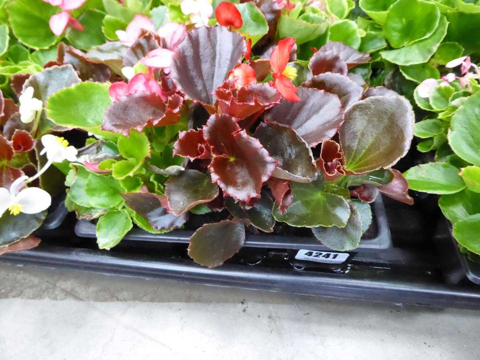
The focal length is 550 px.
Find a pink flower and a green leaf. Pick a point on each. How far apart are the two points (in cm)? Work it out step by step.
Pink flower: pixel (136, 87), depth ~ 37.8 cm
Green leaf: pixel (313, 207), depth ~ 38.7 cm
Offset in the image plane ~ 14.7 cm
Depth offset = 38.7 - 37.8 = 0.9 cm
Straight-line distance = sqrt(offset in the image plane**2 + depth offset**2) = sqrt(14.7**2 + 0.9**2) = 14.7 cm
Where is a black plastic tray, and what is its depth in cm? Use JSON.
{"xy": [259, 239], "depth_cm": 43.7}
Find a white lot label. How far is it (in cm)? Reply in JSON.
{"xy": [321, 256], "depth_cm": 45.3}
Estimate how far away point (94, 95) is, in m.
0.411
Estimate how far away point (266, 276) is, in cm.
47.6
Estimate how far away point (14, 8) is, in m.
0.513
